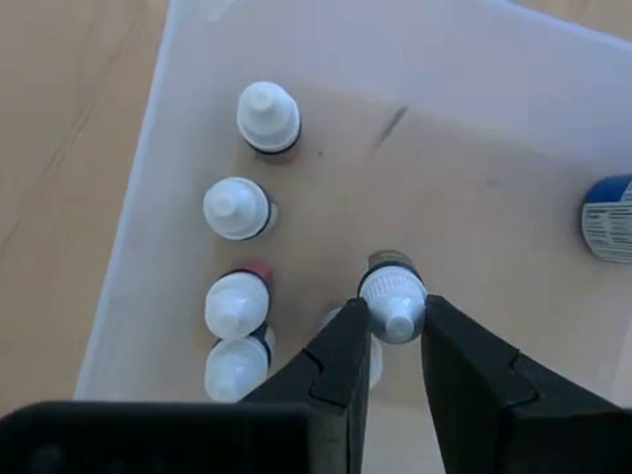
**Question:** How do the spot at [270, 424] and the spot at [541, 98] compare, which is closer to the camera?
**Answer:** The spot at [270, 424].

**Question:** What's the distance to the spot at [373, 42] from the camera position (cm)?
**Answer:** About 15.7 centimetres.

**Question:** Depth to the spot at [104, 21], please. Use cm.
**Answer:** About 15.3 centimetres.

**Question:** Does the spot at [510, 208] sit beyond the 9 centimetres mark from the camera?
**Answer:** Yes.

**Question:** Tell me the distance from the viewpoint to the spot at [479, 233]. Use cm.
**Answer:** About 16.0 centimetres.

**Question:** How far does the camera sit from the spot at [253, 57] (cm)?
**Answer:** About 15.5 centimetres.

